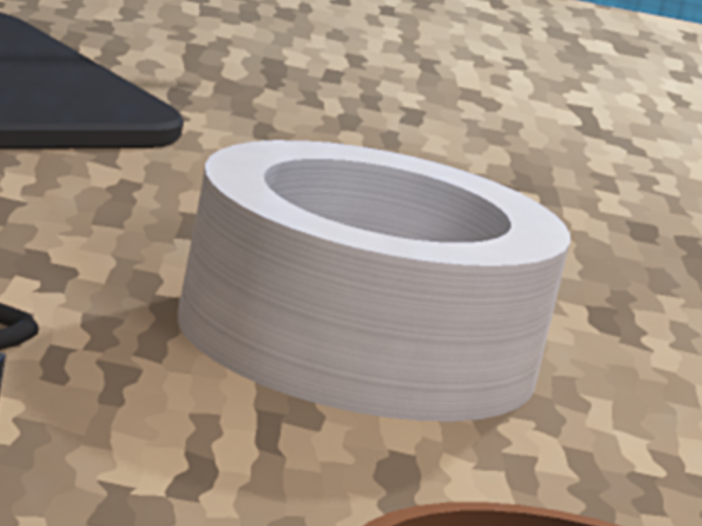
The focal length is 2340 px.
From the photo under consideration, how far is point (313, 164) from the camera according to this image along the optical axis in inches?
28.94

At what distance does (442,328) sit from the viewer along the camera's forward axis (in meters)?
0.664

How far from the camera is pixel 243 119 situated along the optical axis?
95.5 centimetres

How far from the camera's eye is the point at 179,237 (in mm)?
789

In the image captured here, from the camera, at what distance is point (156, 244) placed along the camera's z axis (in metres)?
0.777

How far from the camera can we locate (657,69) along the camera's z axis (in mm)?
1217

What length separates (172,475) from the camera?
60.0cm

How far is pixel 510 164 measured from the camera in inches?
38.22
